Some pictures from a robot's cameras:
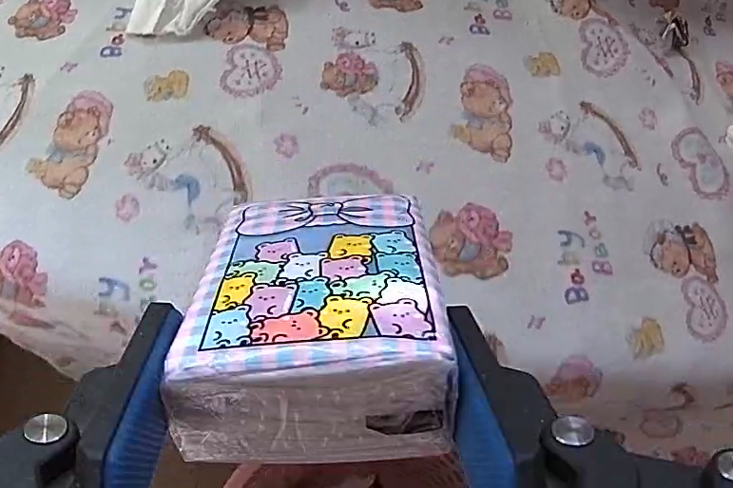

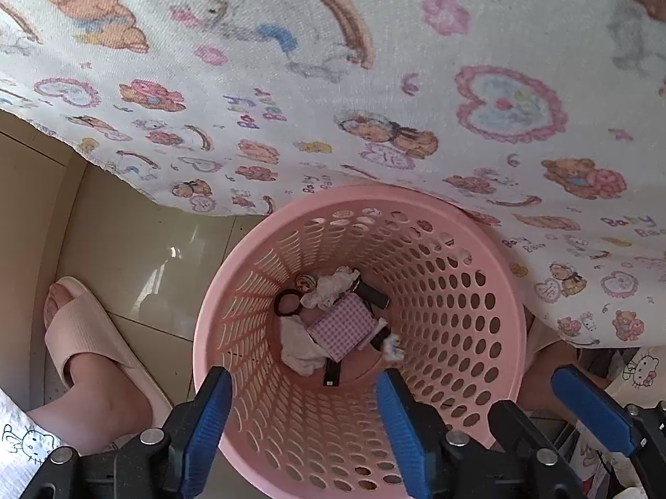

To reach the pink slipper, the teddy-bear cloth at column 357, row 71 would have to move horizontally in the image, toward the left.
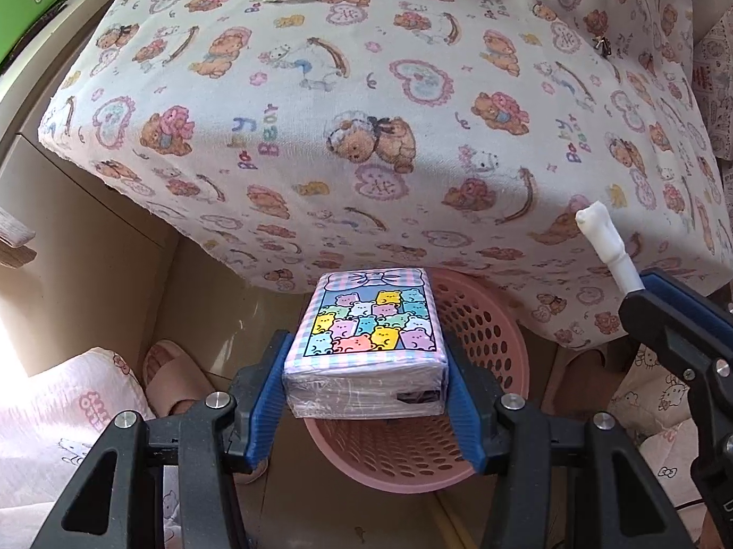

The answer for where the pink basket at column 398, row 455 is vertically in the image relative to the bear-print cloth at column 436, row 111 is down.
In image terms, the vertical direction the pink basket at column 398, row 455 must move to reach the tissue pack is up.
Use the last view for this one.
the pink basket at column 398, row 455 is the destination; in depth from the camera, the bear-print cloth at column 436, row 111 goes farther
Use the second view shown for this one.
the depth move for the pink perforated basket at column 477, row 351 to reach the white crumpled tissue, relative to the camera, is farther
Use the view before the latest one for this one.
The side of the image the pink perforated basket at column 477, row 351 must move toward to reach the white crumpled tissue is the left.
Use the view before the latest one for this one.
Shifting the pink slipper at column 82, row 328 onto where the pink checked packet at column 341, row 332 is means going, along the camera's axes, 0.323 meters to the right, 0.002 meters down and 0.046 meters forward.
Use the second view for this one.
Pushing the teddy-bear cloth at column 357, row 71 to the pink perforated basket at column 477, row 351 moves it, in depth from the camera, farther
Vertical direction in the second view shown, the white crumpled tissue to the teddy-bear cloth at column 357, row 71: up.
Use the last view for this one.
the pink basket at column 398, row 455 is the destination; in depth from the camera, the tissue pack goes farther
